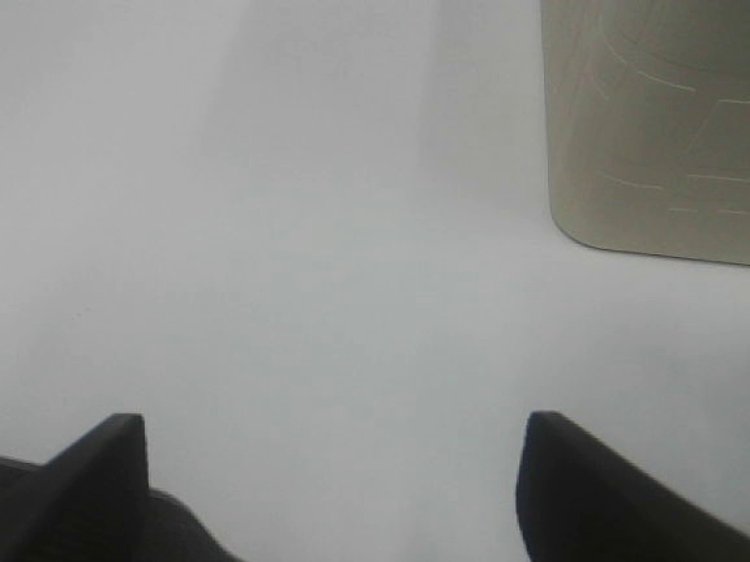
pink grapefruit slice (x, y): not in the image
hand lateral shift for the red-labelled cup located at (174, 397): not visible
